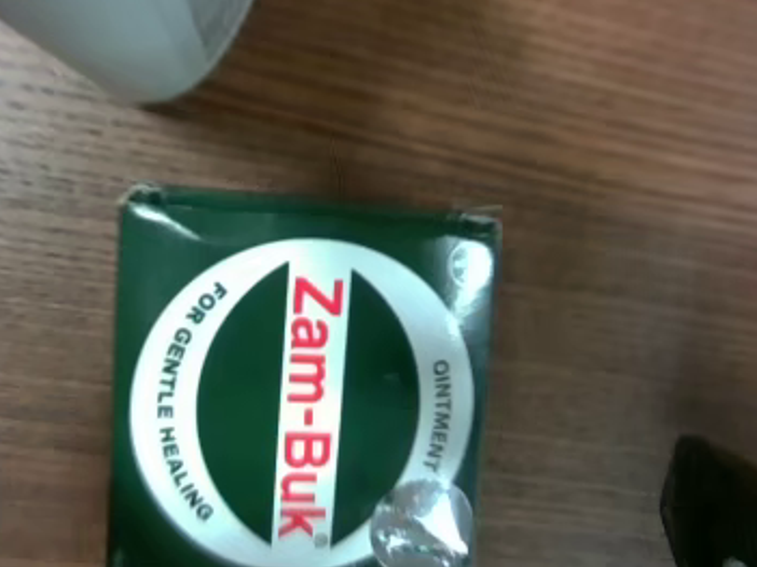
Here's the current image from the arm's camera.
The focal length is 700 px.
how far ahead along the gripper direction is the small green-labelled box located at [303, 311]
2.1 centimeters.

